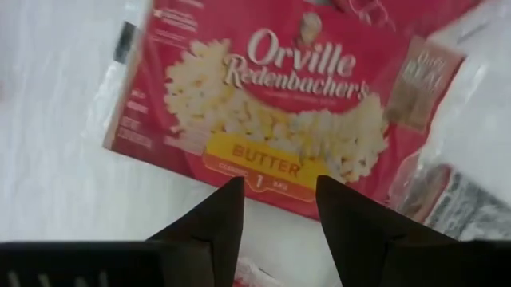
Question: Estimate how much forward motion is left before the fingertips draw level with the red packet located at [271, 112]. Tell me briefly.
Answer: Around 3 centimeters forward.

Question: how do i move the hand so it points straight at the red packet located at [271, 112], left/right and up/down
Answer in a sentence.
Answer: Move the gripper 0 centimeters to the left and 3 centimeters up.

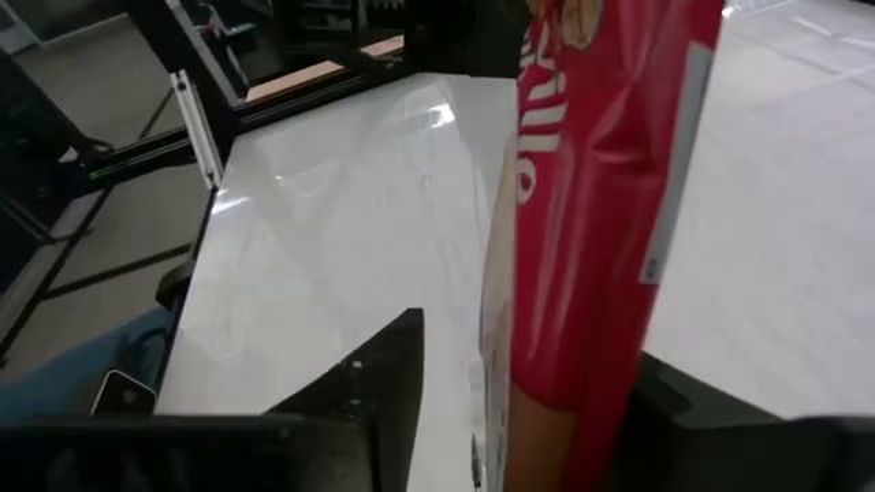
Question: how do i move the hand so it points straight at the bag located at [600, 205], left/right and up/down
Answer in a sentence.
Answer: Move the gripper 1 centimeter to the right and 4 centimeters up.

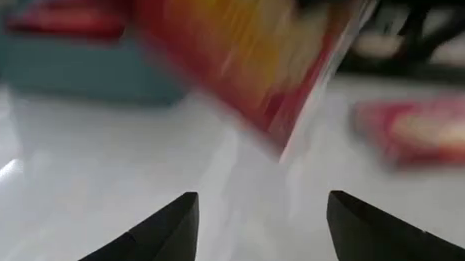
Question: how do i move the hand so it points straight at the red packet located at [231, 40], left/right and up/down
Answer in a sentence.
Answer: Move the gripper 1 centimeter to the left and 5 centimeters up.

